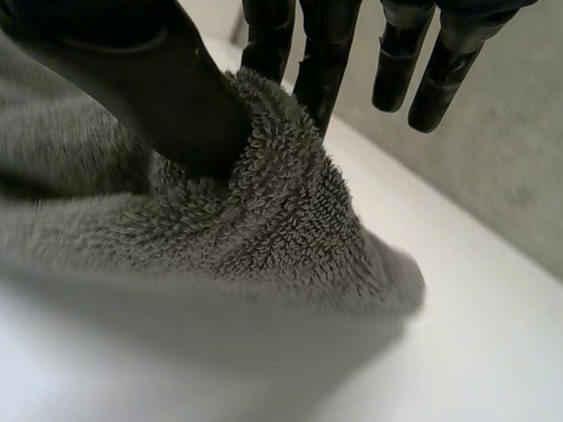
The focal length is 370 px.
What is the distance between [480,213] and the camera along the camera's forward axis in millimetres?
623

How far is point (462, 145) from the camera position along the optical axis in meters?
0.633

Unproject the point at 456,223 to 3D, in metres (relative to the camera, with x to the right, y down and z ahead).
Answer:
(0.271, 0.019, 0.576)

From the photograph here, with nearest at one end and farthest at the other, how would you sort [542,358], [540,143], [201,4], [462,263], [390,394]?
[390,394] < [542,358] < [462,263] < [540,143] < [201,4]

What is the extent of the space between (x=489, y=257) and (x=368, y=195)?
19.2 cm

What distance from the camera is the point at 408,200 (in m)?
0.568

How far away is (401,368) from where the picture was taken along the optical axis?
29.0cm

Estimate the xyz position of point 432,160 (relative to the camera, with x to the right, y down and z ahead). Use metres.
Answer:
(0.270, -0.092, 0.670)

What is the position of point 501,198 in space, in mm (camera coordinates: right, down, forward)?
(355, -20, 601)

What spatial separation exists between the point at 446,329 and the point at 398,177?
1.099ft

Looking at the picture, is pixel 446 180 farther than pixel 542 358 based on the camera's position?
Yes

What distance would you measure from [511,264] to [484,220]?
0.105m

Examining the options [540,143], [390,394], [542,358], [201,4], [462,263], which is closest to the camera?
[390,394]

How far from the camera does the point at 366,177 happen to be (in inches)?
22.67

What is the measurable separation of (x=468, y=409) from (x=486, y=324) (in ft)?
0.414

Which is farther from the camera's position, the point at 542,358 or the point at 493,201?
the point at 493,201

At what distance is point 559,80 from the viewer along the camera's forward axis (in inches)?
21.12

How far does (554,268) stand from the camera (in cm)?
56.1

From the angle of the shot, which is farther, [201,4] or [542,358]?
[201,4]

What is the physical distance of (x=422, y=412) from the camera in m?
0.265

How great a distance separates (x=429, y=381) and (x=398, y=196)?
321mm

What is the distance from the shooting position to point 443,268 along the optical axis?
17.37 inches

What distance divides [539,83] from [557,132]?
0.078 metres
